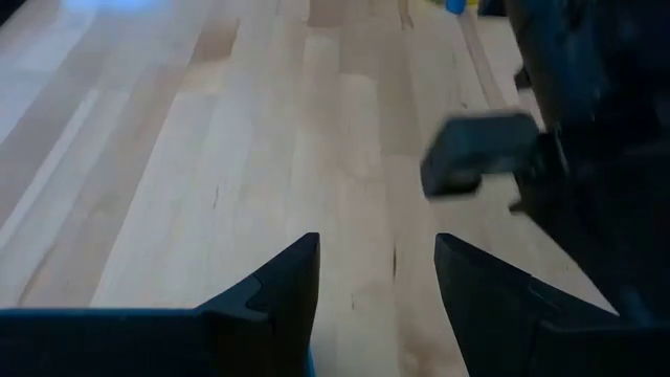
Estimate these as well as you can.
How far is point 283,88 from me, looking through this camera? The depth is 40.0 cm.
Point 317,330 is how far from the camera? That's 25.6 cm.
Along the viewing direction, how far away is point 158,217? Looks like 29.5 cm.
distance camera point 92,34 I'd estimate 42.4 cm.
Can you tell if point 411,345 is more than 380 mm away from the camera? no
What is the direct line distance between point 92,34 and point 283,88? 25.9 cm
